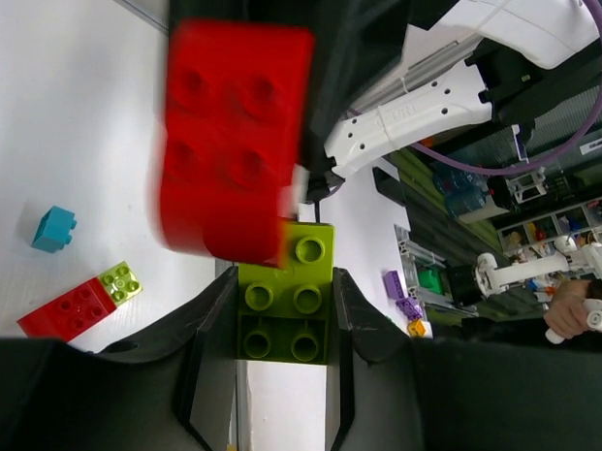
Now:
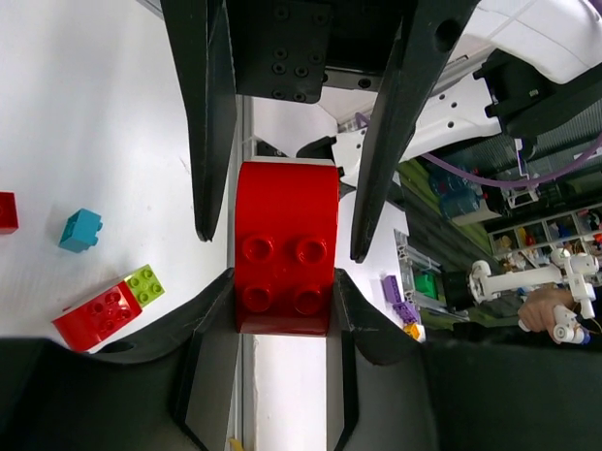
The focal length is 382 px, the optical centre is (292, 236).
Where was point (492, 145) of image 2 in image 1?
[496, 141]
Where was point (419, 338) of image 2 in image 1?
[424, 334]
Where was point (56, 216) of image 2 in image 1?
[29, 216]
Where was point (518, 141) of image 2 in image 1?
[515, 126]
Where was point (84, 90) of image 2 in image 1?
[58, 89]
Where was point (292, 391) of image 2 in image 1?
[289, 392]
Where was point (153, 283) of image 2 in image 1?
[130, 280]
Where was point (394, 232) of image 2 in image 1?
[394, 227]
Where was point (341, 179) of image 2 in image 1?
[333, 170]
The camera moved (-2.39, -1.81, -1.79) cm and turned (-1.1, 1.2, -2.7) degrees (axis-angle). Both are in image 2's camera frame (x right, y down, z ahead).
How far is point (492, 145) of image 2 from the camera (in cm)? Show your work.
In image 1: (496, 141)
Lens distortion: small
With the camera's turn undone = (496, 141) rotated by (1.1, -1.2, 2.7) degrees = (491, 144)
Shift in x = 491 − 492 = -1 px, too small to triangulate
Estimated depth ≈ 404.3 cm
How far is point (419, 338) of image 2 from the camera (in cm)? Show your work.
In image 1: (424, 334)
Lens distortion: small
With the camera's turn undone = (424, 334) rotated by (1.1, -1.2, 2.7) degrees = (410, 331)
Shift in x = 410 − 419 = -9 px, too small to triangulate
Estimated depth ≈ 88.8 cm
